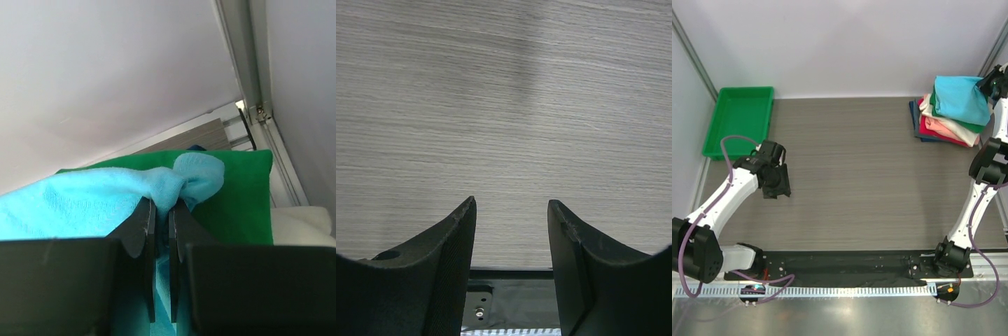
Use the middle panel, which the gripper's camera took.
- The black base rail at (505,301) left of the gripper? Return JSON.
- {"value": true}
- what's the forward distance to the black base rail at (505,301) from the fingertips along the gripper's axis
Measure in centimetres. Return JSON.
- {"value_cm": 0.9}
